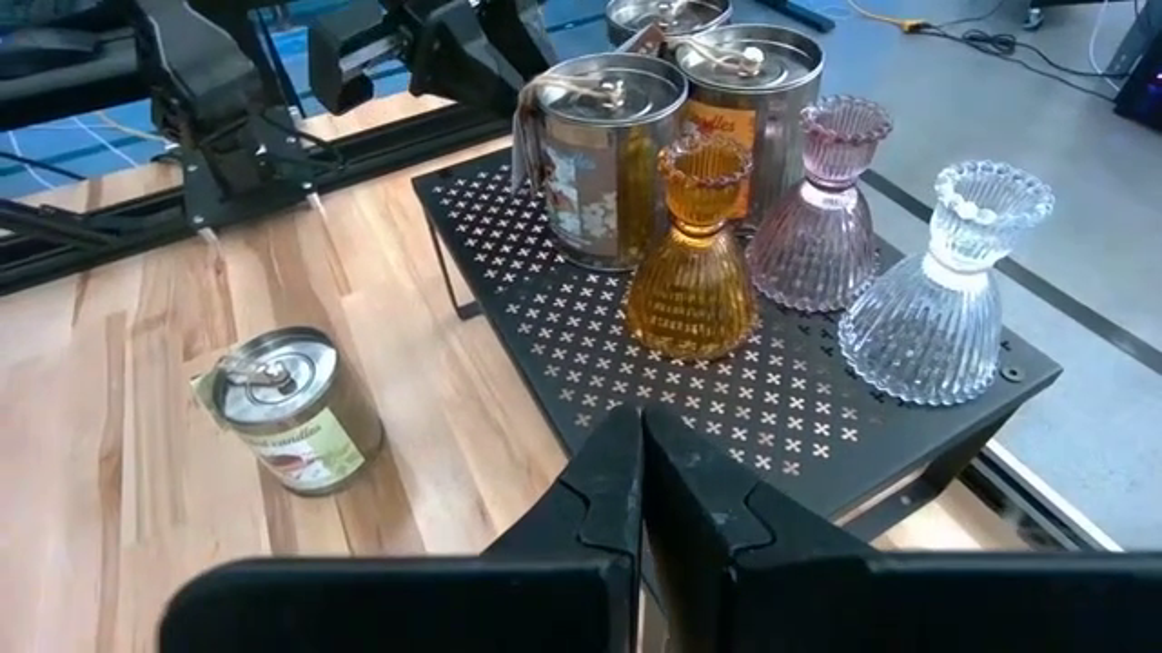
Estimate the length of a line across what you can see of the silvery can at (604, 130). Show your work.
Real span ≈ 10.8 cm
Edges: (583, 264), (617, 53)
Span in pixels = √((617 - 583)² + (264 - 53)²) = 214 px
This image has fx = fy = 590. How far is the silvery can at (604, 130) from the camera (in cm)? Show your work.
Distance = focal length · real span / span in pixels = 590 · 10.8 / 214 = 29.8 cm
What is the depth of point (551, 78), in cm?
28.2
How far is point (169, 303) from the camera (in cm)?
52.4
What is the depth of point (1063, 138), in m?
2.016
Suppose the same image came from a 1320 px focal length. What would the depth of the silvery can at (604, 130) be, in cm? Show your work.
Distance = focal length · real span / span in pixels = 1320 · 10.8 / 214 = 66.6 cm
